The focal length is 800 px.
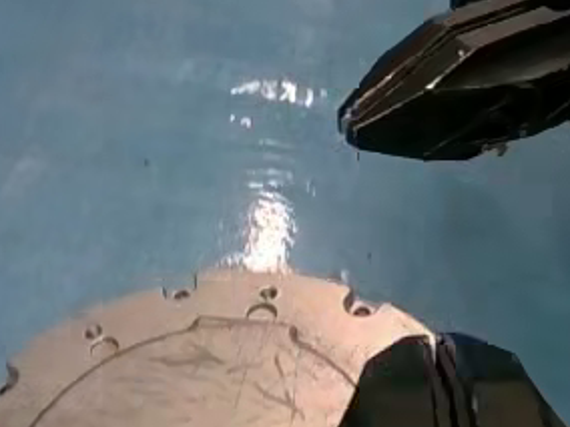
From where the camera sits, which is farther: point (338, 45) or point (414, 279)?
point (338, 45)

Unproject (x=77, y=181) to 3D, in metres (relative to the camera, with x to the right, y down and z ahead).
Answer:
(-0.058, -0.009, 0.229)

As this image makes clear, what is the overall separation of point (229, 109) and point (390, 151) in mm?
115

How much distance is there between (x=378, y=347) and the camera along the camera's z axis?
0.443 ft

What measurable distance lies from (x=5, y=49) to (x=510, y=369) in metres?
0.23

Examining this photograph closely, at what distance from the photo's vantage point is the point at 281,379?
129mm

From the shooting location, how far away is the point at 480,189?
247 mm

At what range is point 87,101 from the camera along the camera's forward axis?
0.26m

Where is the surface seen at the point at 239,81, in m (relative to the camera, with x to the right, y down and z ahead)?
(-0.015, -0.044, 0.273)

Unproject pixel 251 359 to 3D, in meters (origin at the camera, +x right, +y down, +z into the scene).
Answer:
(-0.005, 0.025, 0.132)

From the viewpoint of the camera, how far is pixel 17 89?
25.5 cm

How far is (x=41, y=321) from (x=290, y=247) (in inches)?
2.68

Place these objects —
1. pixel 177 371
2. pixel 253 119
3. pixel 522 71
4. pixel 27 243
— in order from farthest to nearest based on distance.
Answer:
pixel 253 119, pixel 27 243, pixel 522 71, pixel 177 371

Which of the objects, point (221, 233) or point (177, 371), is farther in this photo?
point (221, 233)

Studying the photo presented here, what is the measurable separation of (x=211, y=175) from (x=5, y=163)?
0.06 m

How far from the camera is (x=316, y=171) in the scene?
24.4 centimetres

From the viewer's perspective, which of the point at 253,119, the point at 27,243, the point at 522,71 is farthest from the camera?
the point at 253,119

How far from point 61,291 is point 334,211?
8.0cm

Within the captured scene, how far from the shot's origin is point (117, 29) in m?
0.29

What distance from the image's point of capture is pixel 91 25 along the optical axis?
28.5 cm

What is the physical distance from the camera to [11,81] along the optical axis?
257 millimetres

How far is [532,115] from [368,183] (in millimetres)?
89

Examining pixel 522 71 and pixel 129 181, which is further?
pixel 129 181
